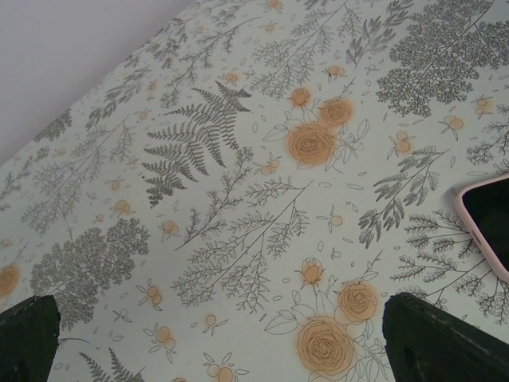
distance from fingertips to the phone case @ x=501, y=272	240 millimetres
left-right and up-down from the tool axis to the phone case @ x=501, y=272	right 194 millimetres, then down 78 millimetres
